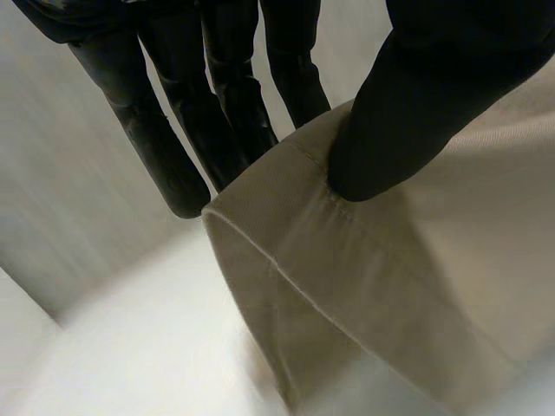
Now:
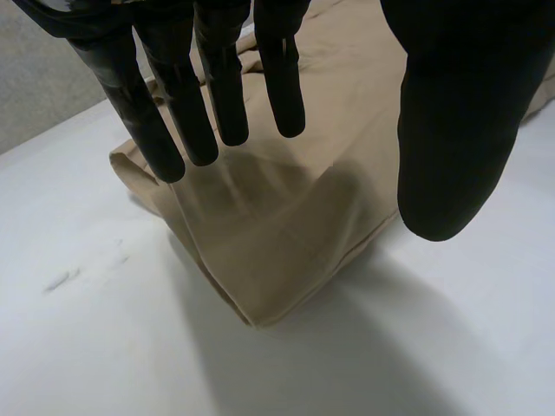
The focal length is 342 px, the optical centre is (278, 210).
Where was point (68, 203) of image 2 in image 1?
[176, 385]
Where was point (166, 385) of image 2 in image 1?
out of view
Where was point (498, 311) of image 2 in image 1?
out of view
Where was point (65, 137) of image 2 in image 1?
[165, 284]
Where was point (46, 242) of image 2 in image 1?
out of view
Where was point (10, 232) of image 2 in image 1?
out of view
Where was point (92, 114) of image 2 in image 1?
[187, 256]
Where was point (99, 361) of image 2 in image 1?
out of view
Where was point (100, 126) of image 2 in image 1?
[196, 274]
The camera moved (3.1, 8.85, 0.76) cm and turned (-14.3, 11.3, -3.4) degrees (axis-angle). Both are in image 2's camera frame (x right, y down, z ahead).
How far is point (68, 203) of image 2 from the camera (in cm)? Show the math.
Match in image 1: (176, 385)
Lens distortion: small
Corrected for the turn = (176, 385) rotated by (14.3, -11.3, 3.4) degrees = (102, 289)
Disparity in y = 289 − 203 = 86 px
Pixels from centre = 289 − 210 = 79 px
Depth = (focal length × move down − pixels from centre × move ahead) ÷ disparity = (342 × 8.85 − 79 × 0.76) ÷ 86 = (3026.7 − 60.04) ÷ 86 = 2966.66 ÷ 86 = 34.5 cm
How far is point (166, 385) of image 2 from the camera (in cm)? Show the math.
Match in image 1: out of view, so can't triangulate
Depth by eye ≈ 16.5 cm
